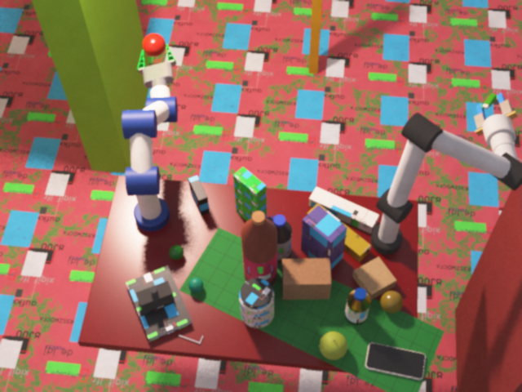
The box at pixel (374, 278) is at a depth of 2.07 m.
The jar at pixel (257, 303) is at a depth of 1.94 m.
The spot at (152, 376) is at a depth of 2.73 m.
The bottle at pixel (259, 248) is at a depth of 1.90 m.
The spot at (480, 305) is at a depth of 2.42 m.
